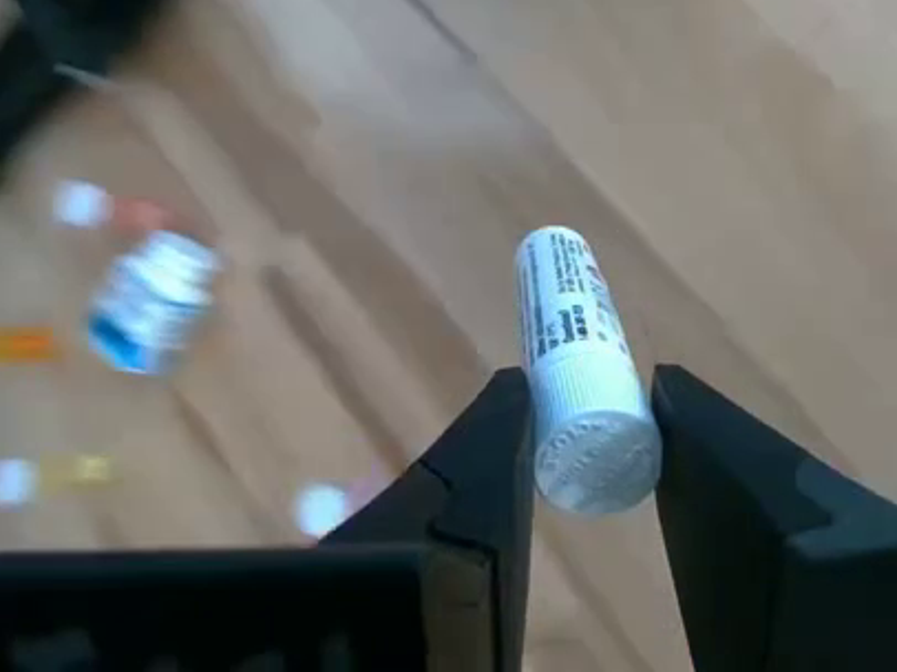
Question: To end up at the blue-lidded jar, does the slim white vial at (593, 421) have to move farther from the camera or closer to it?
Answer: Farther.

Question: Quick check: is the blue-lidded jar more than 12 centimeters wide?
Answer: No.

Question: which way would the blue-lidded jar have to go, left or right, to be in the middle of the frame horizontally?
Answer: Right.

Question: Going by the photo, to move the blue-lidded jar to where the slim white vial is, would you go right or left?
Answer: Right.

